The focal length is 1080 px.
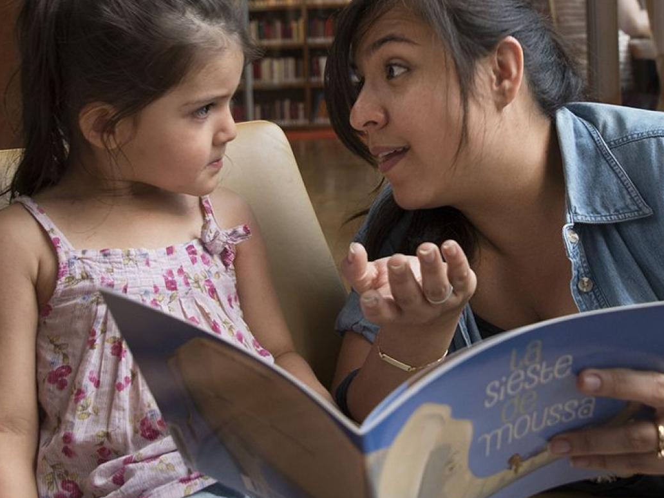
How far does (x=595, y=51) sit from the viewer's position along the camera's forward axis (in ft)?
9.92

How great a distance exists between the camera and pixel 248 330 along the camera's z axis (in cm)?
136

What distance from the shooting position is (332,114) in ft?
4.57

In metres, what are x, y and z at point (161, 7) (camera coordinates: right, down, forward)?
(-0.20, -0.28, 1.27)

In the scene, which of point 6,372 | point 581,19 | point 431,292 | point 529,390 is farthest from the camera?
point 581,19

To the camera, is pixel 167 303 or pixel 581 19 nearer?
pixel 167 303

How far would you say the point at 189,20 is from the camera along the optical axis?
1.27 meters

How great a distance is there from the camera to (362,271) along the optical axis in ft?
3.09

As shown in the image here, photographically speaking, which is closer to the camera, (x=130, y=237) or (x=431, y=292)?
(x=431, y=292)

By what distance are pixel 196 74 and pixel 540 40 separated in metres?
0.42

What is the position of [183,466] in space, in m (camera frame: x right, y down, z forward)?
(-0.16, 0.23, 1.18)

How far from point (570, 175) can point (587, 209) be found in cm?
4

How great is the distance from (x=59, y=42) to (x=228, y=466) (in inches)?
24.3

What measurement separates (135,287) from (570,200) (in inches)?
20.0

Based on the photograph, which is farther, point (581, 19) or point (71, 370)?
point (581, 19)

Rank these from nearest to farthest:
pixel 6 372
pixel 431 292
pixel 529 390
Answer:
pixel 529 390 → pixel 431 292 → pixel 6 372

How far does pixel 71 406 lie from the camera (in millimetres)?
1202

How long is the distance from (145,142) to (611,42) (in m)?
2.06

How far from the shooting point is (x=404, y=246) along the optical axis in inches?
55.9

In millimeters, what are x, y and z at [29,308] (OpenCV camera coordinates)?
(-331, 65, 1207)

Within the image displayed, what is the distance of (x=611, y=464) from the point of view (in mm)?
854

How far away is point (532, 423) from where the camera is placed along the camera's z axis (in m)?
0.80

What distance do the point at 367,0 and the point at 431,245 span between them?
510 mm
